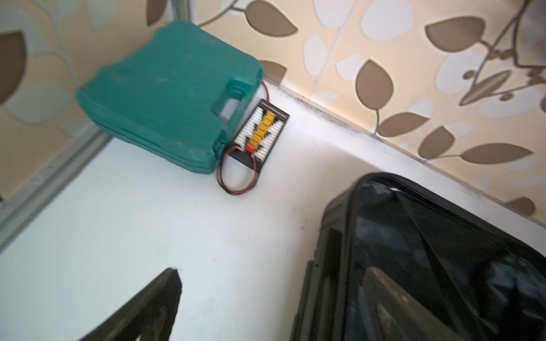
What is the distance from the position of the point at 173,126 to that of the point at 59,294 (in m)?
0.20

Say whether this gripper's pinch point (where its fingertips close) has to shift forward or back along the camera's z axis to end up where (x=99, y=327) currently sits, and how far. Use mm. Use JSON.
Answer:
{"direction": "back", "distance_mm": 35}

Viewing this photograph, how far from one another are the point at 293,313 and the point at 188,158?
234 mm

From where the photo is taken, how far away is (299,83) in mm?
454

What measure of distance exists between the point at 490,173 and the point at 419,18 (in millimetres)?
427

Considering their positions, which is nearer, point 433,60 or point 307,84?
point 433,60

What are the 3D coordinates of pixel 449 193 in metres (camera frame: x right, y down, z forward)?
(0.421, 0.053, 0.452)

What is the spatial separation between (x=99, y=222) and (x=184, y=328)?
15.4 centimetres

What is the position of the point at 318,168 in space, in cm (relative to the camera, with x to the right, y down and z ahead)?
(9.0, -0.1, 36.6)

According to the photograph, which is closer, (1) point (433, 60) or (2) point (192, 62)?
(2) point (192, 62)

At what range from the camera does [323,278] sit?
0.648ft

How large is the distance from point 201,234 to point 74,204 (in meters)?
0.15

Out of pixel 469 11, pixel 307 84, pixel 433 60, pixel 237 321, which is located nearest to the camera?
pixel 237 321

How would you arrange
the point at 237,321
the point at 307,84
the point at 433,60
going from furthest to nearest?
1. the point at 307,84
2. the point at 433,60
3. the point at 237,321

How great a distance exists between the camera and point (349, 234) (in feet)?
0.67

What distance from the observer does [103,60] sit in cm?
29.4

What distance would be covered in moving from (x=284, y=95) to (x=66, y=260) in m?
0.42

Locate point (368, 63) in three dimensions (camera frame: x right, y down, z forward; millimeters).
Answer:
(192, -197, 377)

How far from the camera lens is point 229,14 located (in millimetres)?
388

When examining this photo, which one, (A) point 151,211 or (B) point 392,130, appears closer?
(A) point 151,211

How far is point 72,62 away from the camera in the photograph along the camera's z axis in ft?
0.83

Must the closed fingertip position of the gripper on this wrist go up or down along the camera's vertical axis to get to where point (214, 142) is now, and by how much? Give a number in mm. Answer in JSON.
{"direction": "up", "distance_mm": 85}

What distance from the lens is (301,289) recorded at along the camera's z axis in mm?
264

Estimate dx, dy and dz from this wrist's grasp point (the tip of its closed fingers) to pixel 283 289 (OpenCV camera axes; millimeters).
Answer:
(15, 102, 162)

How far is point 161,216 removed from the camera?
0.826ft

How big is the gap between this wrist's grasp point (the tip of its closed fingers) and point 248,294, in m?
0.18

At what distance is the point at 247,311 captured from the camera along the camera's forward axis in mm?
235
